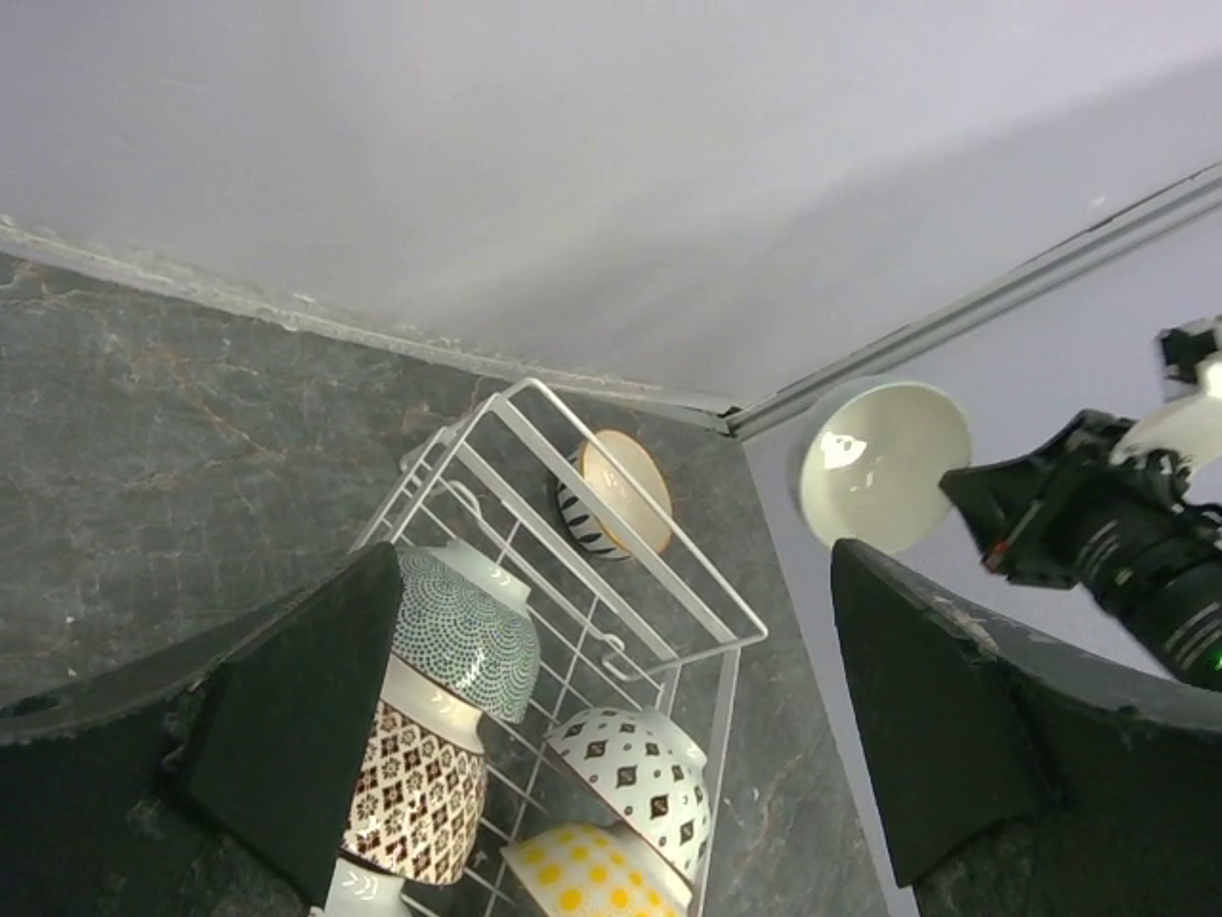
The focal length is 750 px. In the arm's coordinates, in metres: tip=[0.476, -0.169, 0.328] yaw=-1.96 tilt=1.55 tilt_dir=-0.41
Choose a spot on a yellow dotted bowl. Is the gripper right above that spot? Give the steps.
Yellow dotted bowl: pixel (579, 870)
Going straight down, the gripper lands at: (98, 813)
Error right in the picture ~ 0.181 m
Error up in the picture ~ -0.014 m
Picture right, in the arm's axes = (cos(yaw), sin(yaw)) = (cos(-1.96), sin(-1.96)) = (-0.379, -0.925)
Picture up, in the arm's axes = (-sin(yaw), cos(yaw)) = (0.925, -0.379)
Move = error right * picture right + error up * picture up = 0.181 * (-0.379, -0.925) + (-0.014) * (0.925, -0.379) = (-0.082, -0.162) m
New position = tip + move = (0.476, -0.169) + (-0.082, -0.162) = (0.394, -0.331) m
Length of the move = sqrt((-0.082)**2 + (-0.162)**2) = 0.182 m
Lined up (within 0.02 m)? 0.182 >= 0.02, so no
